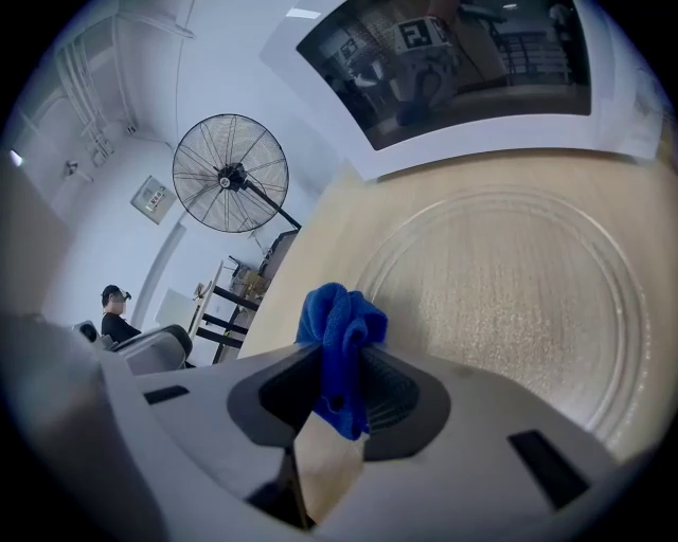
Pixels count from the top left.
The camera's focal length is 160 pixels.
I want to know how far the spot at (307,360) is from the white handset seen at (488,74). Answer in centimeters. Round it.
White handset not visible
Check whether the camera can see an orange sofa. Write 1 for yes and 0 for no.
0
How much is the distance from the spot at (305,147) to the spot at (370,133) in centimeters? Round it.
113
